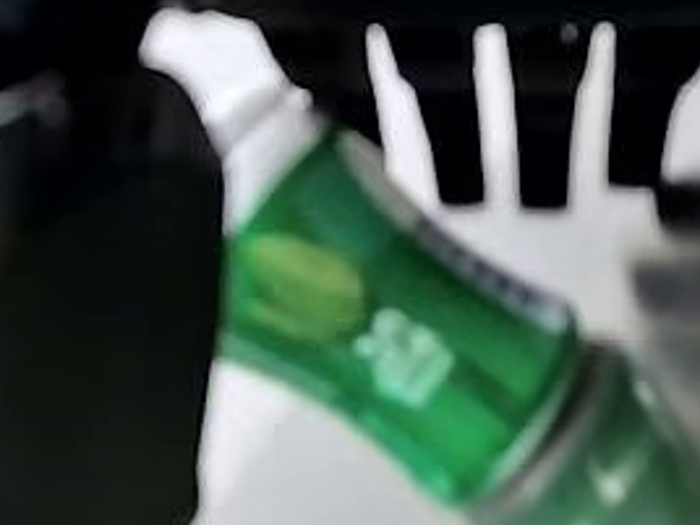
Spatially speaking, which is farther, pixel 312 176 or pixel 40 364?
pixel 312 176

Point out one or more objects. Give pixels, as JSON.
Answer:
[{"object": "green can", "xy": [408, 343]}]

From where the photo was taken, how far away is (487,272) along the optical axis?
108mm

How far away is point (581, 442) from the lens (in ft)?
0.357

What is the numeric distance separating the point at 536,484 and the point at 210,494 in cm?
7.4

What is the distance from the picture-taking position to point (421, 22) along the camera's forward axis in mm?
76

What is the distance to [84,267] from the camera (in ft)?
0.224

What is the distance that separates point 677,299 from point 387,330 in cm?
5.0

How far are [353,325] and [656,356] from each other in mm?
51

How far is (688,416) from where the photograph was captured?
4.82 inches

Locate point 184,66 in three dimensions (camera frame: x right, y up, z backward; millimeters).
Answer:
(-48, 59, -249)

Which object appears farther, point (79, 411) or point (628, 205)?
point (628, 205)

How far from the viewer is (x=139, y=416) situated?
80mm

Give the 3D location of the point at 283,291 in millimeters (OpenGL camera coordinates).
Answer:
(-8, -4, -111)

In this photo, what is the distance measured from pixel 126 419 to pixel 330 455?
0.263 feet

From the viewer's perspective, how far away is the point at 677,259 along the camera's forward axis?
4.80 inches

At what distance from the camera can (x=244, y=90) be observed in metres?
0.250

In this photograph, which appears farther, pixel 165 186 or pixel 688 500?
pixel 688 500
